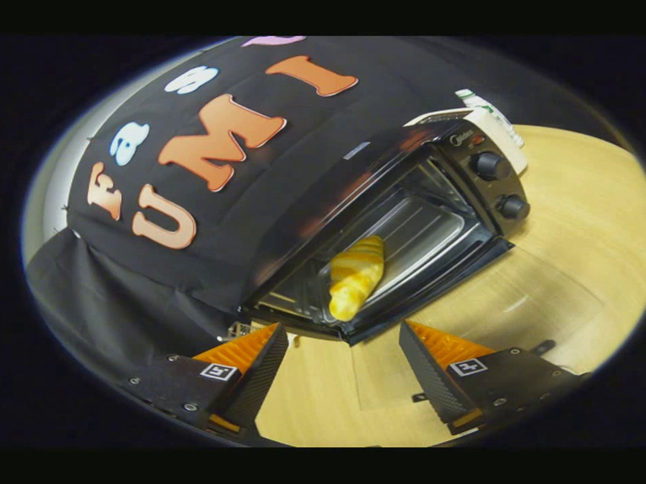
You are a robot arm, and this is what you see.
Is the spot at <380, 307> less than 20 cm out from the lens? No.
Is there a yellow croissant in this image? Yes.
